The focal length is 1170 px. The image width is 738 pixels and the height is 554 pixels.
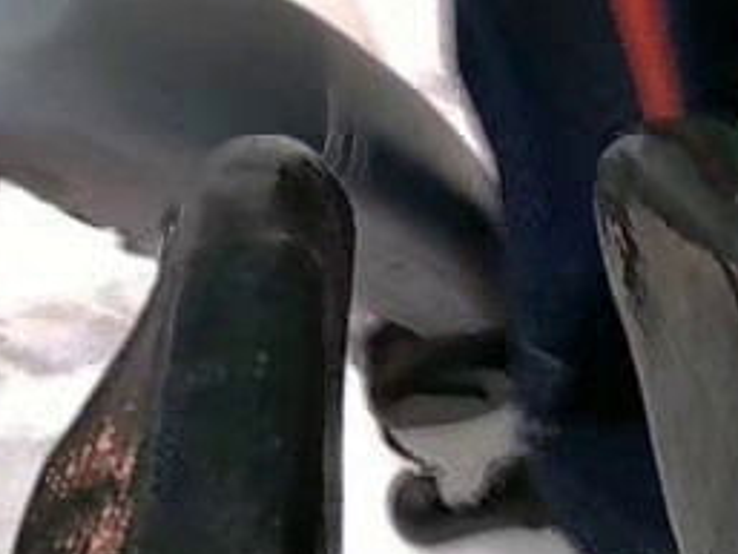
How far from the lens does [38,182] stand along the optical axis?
13.18 inches

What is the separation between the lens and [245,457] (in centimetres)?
6.1

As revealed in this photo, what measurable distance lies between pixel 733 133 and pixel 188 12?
10.51 inches

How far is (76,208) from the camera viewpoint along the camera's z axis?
352mm

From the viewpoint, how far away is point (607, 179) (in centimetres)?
9.6

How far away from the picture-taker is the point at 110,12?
315mm

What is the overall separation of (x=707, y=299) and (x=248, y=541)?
0.03m

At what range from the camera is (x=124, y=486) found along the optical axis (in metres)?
0.06

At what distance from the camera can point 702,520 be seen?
0.08 meters

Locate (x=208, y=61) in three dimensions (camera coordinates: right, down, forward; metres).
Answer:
(-0.047, -0.063, 0.338)

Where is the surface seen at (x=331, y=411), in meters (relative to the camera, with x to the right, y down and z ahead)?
(-0.002, 0.008, 0.067)

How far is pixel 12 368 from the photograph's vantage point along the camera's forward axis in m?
1.03

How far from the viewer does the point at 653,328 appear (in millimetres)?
88

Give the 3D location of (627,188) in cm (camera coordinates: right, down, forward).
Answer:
(2.0, -0.7, 9.1)
